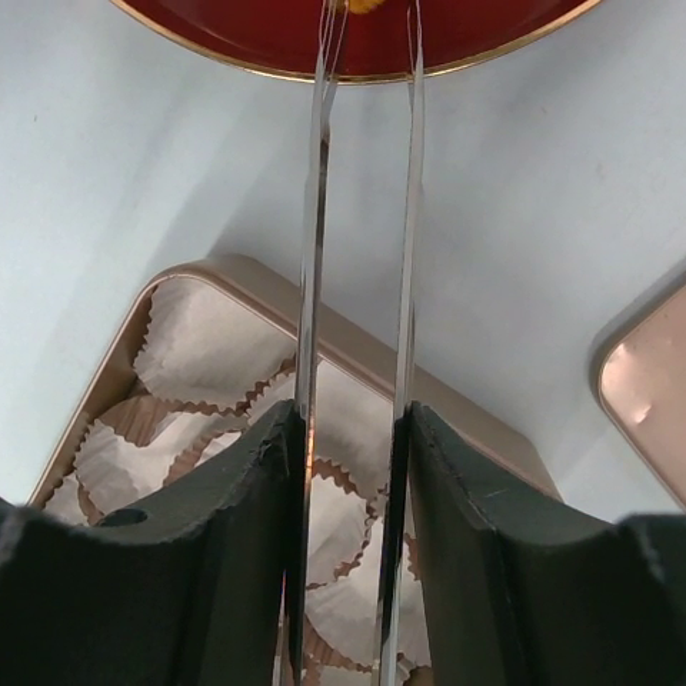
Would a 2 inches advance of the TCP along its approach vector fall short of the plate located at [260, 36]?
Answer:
yes
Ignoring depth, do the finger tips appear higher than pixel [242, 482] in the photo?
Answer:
yes
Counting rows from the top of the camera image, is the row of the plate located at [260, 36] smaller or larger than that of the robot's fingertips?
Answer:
smaller
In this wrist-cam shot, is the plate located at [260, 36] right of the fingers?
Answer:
no
